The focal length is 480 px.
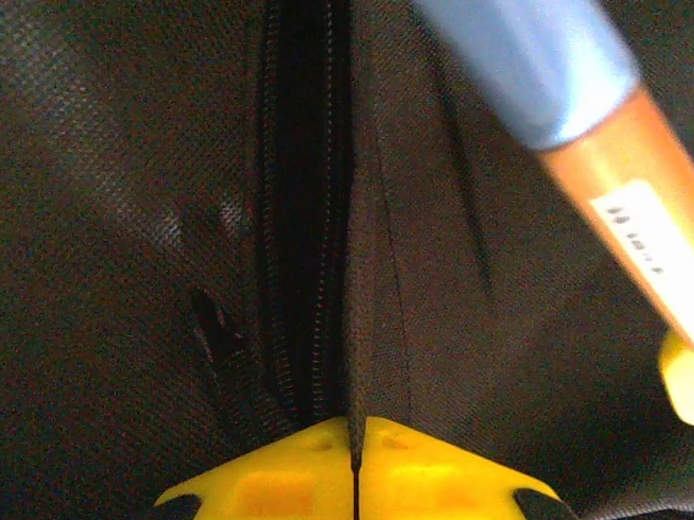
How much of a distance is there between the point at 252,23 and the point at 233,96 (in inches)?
0.68

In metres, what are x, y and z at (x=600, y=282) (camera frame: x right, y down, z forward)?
(0.080, 0.007, 0.151)

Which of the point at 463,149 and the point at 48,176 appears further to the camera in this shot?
the point at 463,149

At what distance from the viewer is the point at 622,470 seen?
144 mm

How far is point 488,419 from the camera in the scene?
0.137m

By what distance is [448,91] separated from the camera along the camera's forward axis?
13.3cm

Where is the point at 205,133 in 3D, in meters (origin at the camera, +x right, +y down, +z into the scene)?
(-0.031, -0.028, 0.106)

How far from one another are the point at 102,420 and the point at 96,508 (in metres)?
0.020

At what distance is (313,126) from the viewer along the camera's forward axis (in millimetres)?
113

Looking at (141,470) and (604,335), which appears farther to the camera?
(604,335)

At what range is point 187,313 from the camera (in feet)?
0.349

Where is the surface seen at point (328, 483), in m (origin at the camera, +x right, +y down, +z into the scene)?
(-0.003, 0.032, 0.068)

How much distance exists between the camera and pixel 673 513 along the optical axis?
14.4 centimetres

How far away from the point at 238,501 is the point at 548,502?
4.1 cm

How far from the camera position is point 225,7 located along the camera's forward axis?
10.8cm

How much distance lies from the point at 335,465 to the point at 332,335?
3.9 cm

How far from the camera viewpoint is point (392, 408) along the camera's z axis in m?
0.126

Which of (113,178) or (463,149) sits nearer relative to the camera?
(113,178)

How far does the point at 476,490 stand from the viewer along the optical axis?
0.065 m

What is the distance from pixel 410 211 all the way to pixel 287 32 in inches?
2.15

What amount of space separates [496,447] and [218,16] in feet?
0.434
